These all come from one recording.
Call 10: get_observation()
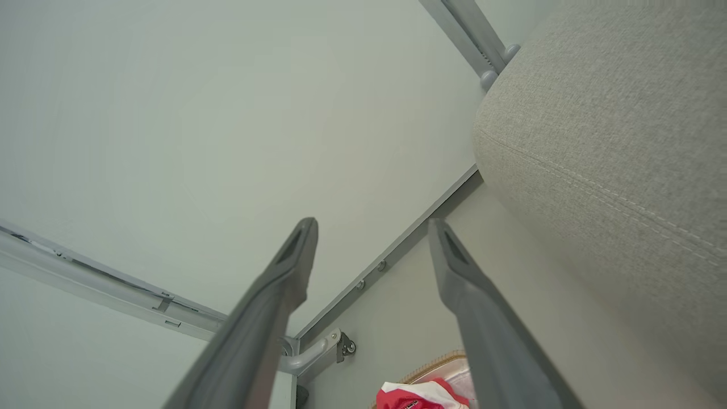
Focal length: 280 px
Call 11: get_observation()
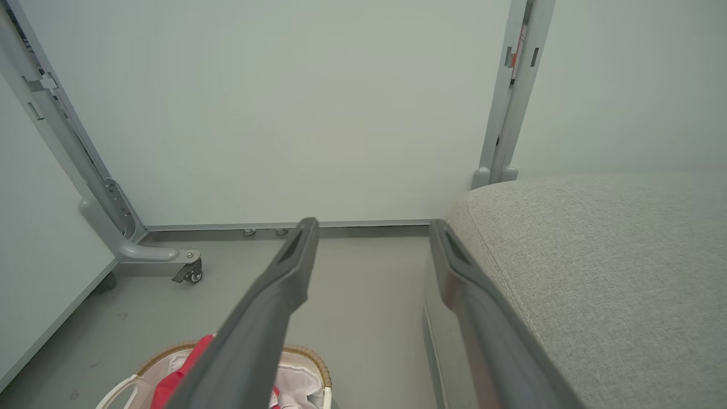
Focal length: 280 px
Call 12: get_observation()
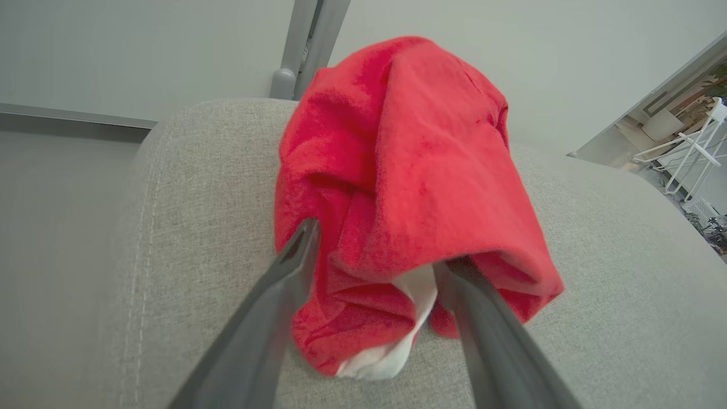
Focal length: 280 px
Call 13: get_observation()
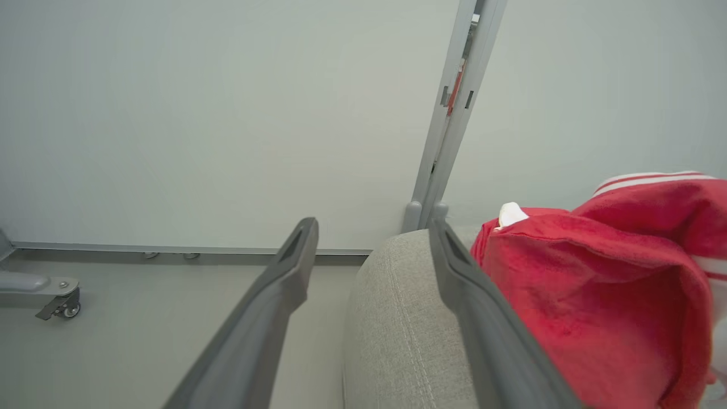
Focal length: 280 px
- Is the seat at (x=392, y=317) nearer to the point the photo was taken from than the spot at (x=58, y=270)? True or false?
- True
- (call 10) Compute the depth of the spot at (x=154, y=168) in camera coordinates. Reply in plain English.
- 61.3 centimetres.
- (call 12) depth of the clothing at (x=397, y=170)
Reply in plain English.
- Roughly 8.5 centimetres.
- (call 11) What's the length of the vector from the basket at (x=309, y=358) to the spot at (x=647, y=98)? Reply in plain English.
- ~88.5 centimetres
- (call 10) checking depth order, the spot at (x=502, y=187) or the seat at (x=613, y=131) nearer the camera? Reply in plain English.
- The seat at (x=613, y=131) is the nearer one.
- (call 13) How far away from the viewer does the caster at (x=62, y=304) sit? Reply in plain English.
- Roughly 54.1 centimetres.
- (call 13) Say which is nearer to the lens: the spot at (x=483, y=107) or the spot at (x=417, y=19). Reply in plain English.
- The spot at (x=417, y=19) is closer to the camera.
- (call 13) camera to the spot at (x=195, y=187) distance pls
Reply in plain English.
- Estimated at 60.5 centimetres.
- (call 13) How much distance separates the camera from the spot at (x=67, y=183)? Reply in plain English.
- Maybe 56.2 centimetres.
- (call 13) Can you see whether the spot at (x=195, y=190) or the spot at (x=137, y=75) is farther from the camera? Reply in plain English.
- The spot at (x=195, y=190) is further.
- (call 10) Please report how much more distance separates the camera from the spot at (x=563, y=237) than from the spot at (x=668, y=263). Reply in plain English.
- About 10.0 centimetres.
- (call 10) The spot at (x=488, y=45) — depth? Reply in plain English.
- It's about 59.7 centimetres away.
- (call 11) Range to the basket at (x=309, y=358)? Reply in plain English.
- It's 41.6 centimetres away.
